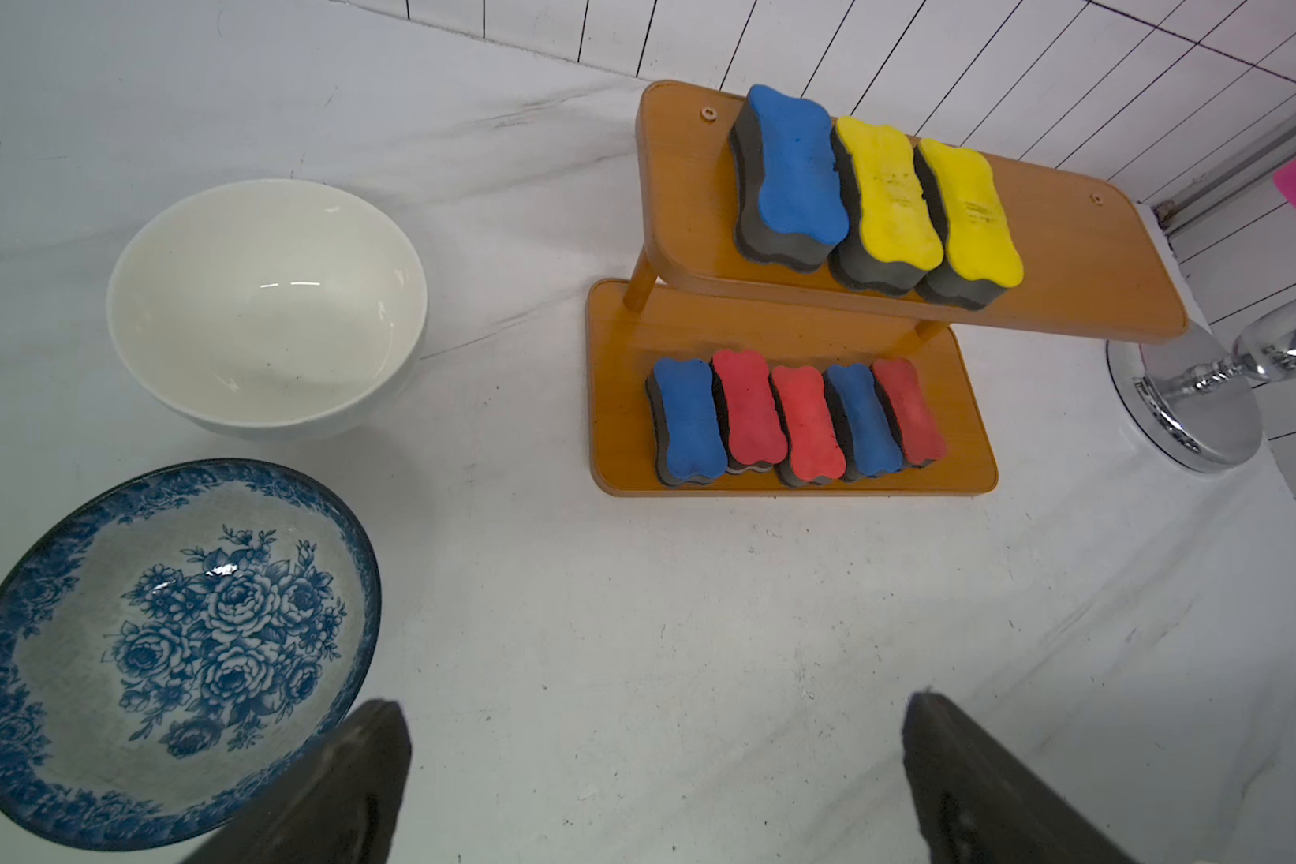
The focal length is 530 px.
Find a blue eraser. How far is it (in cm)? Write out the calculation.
Position in the image: (862, 428)
Opposite edges: (849, 365), (876, 476)
Apparent size = √((876 − 849)² + (476 − 365)²) = 114 px
Physical size ≈ 6.9 cm
Depth = focal length × physical size / apparent size = 530 × 6.9 / 114 = 32.1 cm
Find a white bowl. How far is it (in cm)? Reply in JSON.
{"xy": [268, 297], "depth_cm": 27.8}
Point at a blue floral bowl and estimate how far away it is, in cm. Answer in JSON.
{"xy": [173, 642], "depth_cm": 21.6}
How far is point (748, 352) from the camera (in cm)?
33.3
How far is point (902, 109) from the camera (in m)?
0.51
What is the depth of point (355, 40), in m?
0.37
